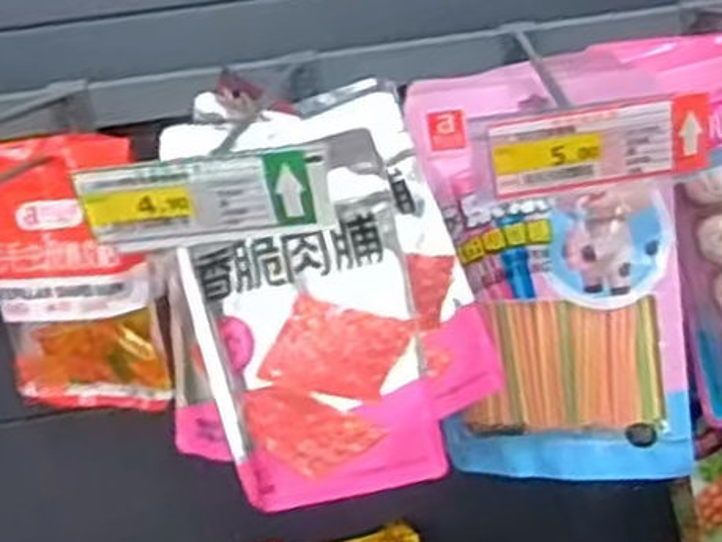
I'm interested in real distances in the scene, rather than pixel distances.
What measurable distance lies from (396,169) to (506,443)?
0.216 metres

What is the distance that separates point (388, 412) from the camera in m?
0.560

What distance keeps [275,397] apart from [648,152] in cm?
24.8

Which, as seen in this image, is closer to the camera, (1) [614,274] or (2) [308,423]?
(2) [308,423]

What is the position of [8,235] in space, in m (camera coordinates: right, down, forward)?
(-0.228, -0.023, 0.739)

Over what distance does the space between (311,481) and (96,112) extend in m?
0.348

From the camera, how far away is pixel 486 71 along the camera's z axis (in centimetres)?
73.7

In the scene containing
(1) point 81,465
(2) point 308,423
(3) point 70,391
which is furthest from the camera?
(1) point 81,465

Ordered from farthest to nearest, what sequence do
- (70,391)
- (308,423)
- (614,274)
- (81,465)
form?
(81,465) > (70,391) > (614,274) > (308,423)

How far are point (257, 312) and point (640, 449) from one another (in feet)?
0.890

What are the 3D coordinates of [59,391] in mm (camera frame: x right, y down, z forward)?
(-206, 85, 773)

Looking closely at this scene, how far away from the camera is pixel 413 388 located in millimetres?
559

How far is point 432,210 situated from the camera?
24.72 inches

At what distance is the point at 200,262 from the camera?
0.600 meters

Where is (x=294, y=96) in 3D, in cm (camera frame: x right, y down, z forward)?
(-4.5, -12.3, 75.7)

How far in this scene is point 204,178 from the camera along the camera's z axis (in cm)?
44.8

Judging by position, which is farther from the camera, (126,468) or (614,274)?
(126,468)

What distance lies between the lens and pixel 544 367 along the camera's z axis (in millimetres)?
685

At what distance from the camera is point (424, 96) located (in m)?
0.715

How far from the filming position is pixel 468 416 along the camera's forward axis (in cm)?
71.9

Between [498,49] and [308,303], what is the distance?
0.266 metres

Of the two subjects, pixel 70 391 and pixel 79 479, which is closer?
pixel 70 391

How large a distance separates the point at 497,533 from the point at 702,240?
13.20 inches
